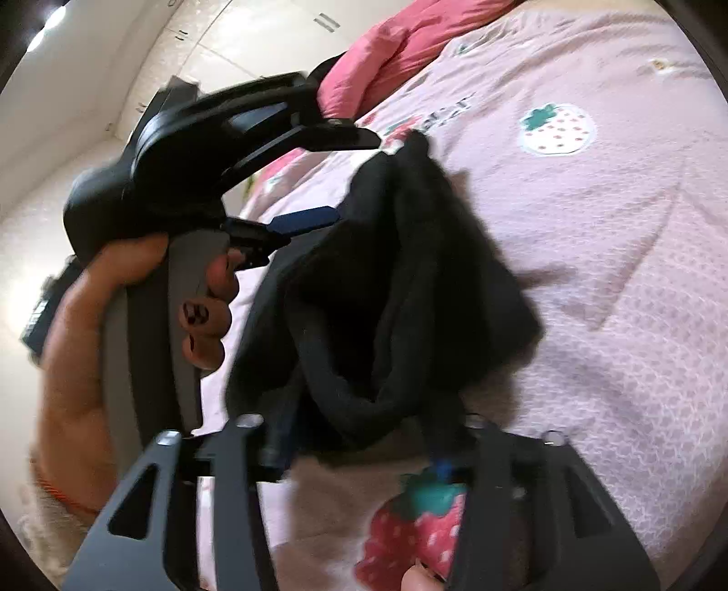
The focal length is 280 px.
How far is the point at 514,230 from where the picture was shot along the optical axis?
13.3 centimetres

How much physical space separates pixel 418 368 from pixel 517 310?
46 mm

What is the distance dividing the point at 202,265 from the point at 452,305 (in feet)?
0.367

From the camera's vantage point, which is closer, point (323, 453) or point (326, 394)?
point (326, 394)

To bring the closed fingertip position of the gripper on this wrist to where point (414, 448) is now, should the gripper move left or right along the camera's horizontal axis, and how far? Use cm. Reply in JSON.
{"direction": "right", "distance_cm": 2.2}

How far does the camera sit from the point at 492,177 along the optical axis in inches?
6.66

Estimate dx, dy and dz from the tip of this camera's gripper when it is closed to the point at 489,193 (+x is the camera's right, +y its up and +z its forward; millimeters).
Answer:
(85, 106, 35)

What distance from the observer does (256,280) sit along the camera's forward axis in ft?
1.530

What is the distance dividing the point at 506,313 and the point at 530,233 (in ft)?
0.180

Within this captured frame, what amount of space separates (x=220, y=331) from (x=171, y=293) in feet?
0.096

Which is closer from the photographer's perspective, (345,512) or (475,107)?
(345,512)

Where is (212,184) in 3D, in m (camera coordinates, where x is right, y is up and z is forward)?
(-0.074, 0.056, 0.115)

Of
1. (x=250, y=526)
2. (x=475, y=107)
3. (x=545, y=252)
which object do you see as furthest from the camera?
(x=475, y=107)

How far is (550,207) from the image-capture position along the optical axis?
0.119 meters

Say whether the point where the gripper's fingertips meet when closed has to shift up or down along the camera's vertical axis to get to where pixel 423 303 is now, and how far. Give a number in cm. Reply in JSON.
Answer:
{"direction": "up", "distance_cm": 3.5}

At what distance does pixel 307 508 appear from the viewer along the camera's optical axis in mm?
130

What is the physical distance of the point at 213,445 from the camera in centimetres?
6.6

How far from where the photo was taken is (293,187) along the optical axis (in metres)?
0.661

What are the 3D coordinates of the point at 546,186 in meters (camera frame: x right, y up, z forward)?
(0.107, 0.065, 0.127)

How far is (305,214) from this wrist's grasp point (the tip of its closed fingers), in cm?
13.2

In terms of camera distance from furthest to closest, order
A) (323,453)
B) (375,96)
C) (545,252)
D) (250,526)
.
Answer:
1. (375,96)
2. (323,453)
3. (545,252)
4. (250,526)

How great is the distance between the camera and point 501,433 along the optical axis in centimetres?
6.8

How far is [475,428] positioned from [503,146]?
0.654 ft

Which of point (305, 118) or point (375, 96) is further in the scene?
point (375, 96)

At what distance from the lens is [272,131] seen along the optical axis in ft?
0.355

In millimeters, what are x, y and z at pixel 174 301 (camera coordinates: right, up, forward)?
(-81, -1, 102)

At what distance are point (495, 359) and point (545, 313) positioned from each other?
0.027 metres
